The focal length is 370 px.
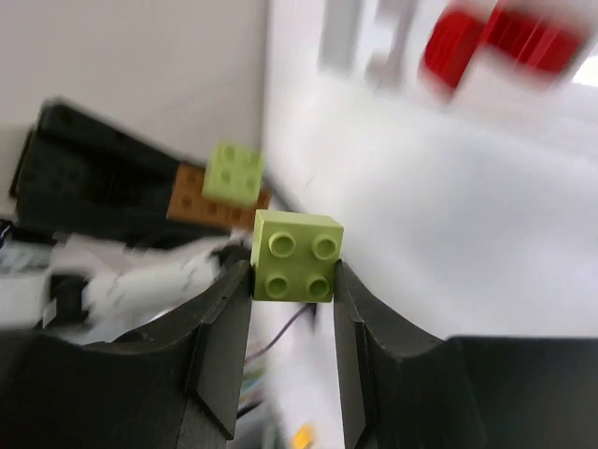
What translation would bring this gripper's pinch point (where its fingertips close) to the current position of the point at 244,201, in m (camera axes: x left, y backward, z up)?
(0.034, -0.083, 0.032)

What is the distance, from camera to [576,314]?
225 millimetres

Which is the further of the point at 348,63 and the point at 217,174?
the point at 348,63

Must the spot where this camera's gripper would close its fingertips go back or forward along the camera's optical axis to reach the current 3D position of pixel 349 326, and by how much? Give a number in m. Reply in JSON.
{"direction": "back", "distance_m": 0.062}

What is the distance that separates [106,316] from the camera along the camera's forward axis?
0.538 metres

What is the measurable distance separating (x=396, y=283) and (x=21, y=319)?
46.7cm

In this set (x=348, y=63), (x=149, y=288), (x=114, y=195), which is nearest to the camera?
(x=114, y=195)

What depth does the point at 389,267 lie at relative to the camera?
1.337ft

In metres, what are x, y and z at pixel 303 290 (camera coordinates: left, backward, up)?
(0.002, -0.137, -0.026)

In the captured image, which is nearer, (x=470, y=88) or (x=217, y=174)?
(x=217, y=174)

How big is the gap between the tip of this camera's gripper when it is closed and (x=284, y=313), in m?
0.625

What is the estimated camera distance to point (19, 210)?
20.9 centimetres

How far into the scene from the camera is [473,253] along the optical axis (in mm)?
296

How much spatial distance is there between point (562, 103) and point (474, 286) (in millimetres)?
148

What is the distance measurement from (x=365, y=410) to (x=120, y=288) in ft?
1.859

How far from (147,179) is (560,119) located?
0.284 meters

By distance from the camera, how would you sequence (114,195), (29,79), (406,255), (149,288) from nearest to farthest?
(114,195) < (406,255) < (149,288) < (29,79)

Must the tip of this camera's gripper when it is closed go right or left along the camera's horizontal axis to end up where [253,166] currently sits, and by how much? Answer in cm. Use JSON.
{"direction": "left", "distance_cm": 2.8}

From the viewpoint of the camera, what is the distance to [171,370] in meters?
0.060

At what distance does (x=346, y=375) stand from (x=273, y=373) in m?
0.853

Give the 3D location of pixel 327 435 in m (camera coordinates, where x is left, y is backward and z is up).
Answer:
(-0.033, -0.599, -0.351)

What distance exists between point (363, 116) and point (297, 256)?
33.2 centimetres

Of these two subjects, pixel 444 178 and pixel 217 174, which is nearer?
pixel 217 174

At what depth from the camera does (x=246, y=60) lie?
0.744 m

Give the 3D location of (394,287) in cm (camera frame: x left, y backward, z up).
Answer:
(-9.6, -40.1, -7.2)

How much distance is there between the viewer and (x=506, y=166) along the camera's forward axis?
26.1cm

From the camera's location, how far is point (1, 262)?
0.317 m
